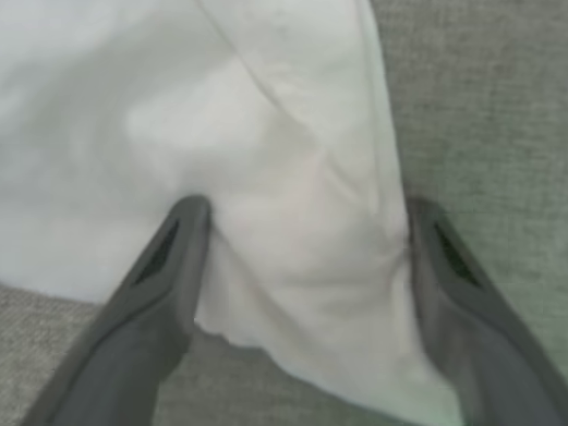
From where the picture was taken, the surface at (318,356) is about 9.6 cm away.
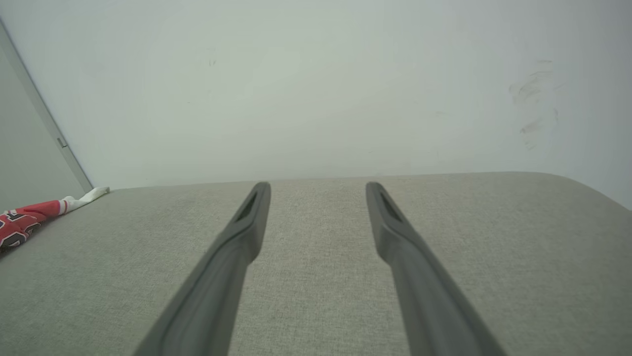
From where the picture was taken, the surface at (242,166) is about 71.4 cm away.
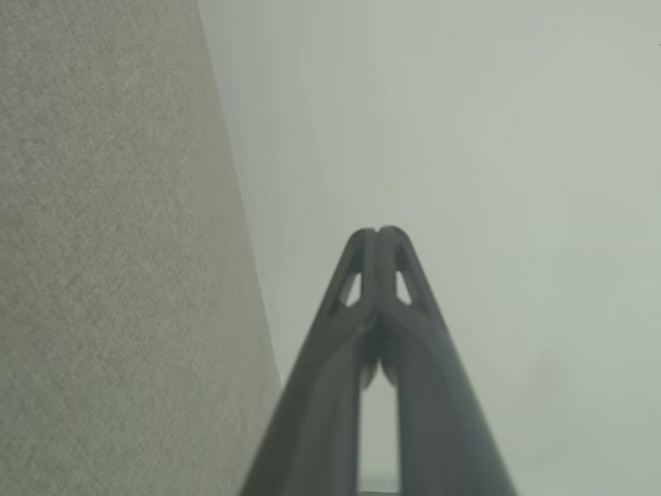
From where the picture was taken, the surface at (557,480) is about 106.0 cm away.
